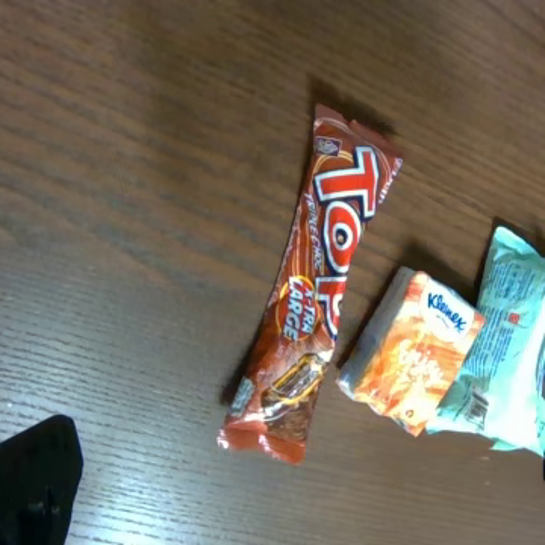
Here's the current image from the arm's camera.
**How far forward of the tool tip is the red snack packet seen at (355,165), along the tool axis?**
approximately 15.5 cm

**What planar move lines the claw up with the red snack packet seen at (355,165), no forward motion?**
right: 2.1 cm, up: 1.7 cm

